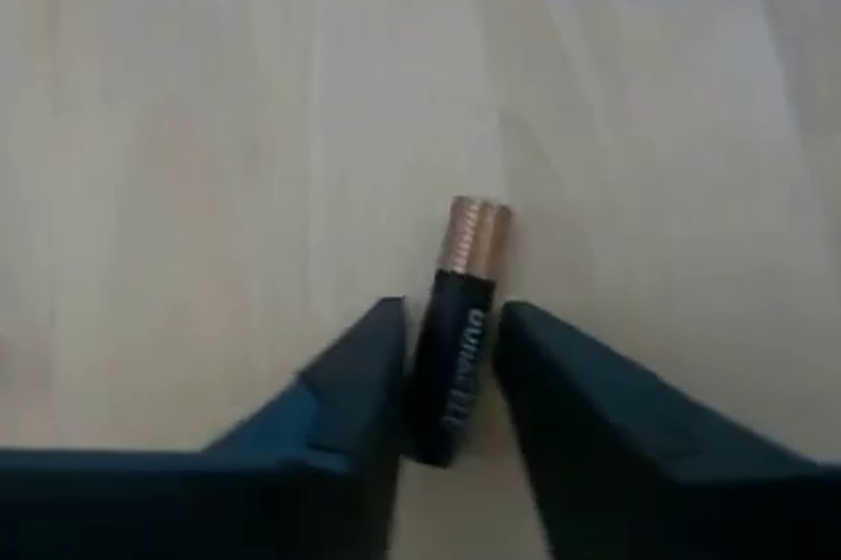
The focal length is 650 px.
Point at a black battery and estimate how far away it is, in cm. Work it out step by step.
Location: (453, 371)
Endpoints: (428, 465), (482, 199)
Apparent size = √((482 - 428)² + (465 - 199)²) = 271 px
Physical size ≈ 3.7 cm
Distance from the camera = focal length × physical size / apparent size = 650 × 3.7 / 271 = 8.9 cm
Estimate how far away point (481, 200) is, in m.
0.091
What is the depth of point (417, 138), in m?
0.100
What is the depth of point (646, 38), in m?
0.095
